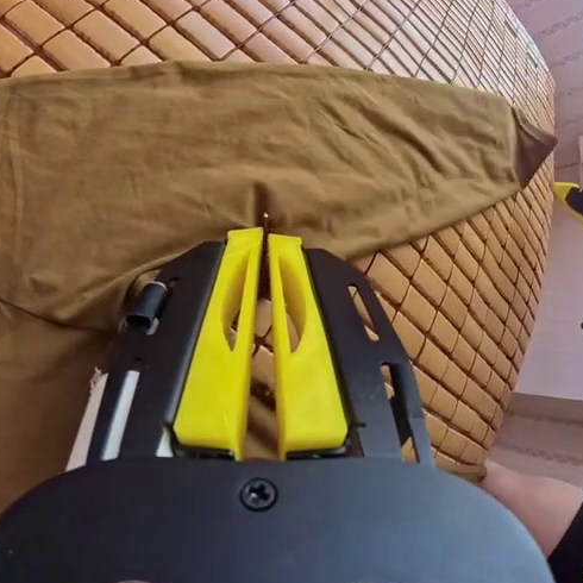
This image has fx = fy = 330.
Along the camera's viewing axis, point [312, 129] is 20.0 cm out.
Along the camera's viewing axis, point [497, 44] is 38.1 cm out.
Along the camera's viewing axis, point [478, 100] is 30.0 cm out.
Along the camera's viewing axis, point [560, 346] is 93.3 cm out.
